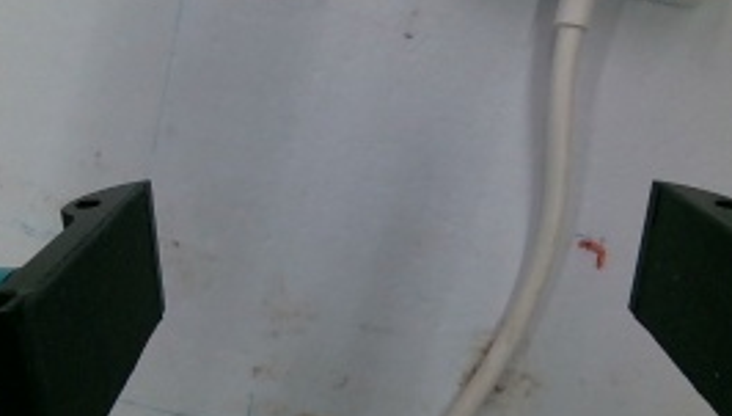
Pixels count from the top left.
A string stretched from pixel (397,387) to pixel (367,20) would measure 12.5 cm.
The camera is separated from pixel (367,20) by 19.6 cm.
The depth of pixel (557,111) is 18.6 cm.
